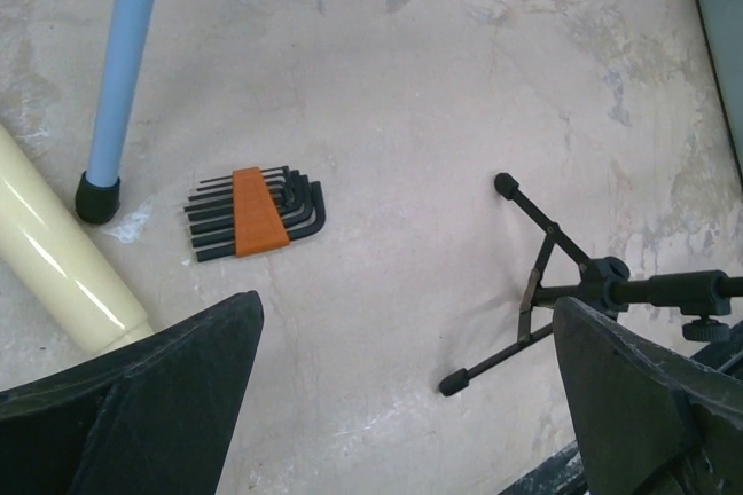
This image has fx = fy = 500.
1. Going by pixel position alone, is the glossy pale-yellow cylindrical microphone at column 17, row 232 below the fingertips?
no
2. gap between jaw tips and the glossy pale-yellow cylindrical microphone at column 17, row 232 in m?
0.193
